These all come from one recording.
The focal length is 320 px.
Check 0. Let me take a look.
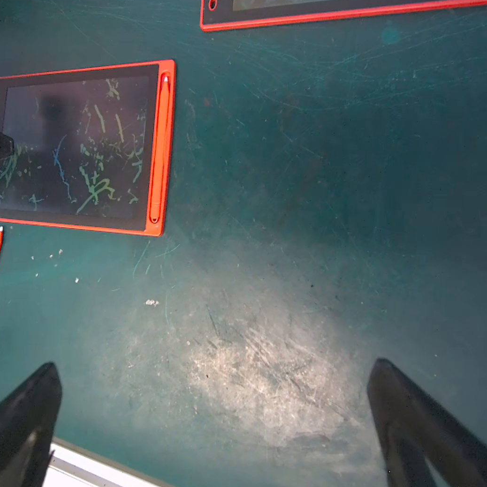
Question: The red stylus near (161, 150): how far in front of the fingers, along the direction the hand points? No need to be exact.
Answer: Along the gripper's pointing direction, the red stylus near (161, 150) lies ahead of the fingertips by 206mm.

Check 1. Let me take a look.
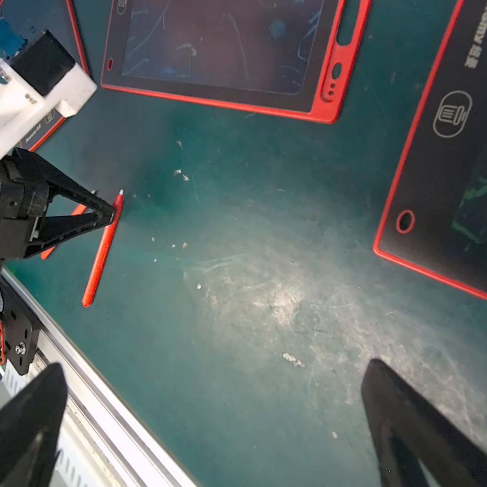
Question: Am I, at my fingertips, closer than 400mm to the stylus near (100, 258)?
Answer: yes

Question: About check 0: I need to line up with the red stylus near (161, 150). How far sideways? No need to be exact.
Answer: The lateral offset of the red stylus near (161, 150) from the gripper fingertips is 46mm left.

